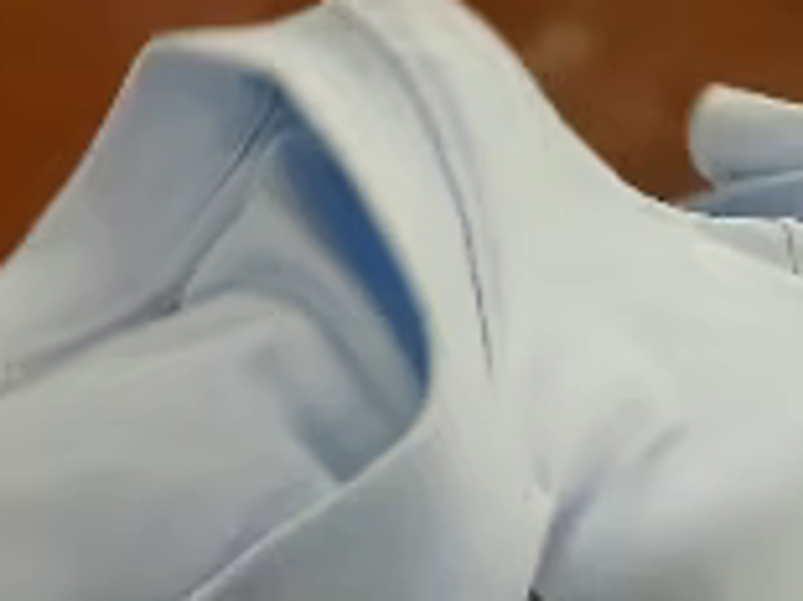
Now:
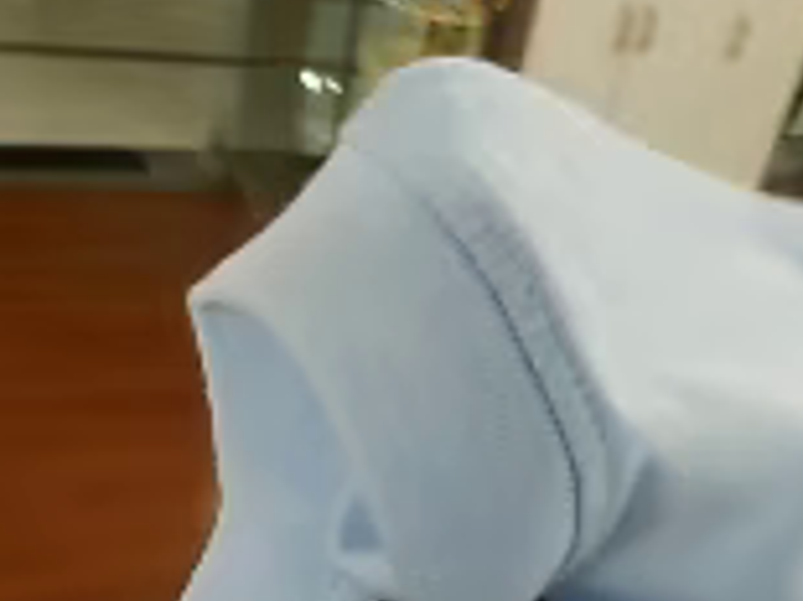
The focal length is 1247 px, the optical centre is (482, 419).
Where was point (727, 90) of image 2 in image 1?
out of view
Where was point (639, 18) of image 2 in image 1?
out of view
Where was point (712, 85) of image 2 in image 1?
out of view
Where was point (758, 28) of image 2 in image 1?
out of view
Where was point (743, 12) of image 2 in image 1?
out of view
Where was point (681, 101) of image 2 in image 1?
out of view
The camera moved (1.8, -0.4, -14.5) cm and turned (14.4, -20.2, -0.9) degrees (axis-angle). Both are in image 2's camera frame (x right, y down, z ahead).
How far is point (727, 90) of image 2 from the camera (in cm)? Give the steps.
In image 1: out of view, so can't triangulate
Estimated depth ≈ 298.1 cm
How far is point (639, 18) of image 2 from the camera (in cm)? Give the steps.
In image 1: out of view, so can't triangulate
Estimated depth ≈ 268.8 cm
